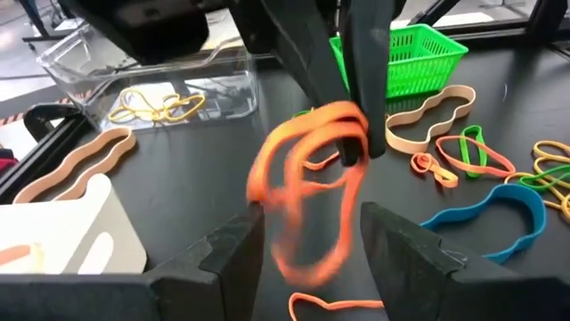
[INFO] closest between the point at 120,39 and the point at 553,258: the point at 120,39
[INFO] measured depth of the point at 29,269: 23.6 cm
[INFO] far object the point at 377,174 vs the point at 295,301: the point at 377,174
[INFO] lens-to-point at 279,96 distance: 42.4 cm
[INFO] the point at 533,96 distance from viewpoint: 35.8 cm
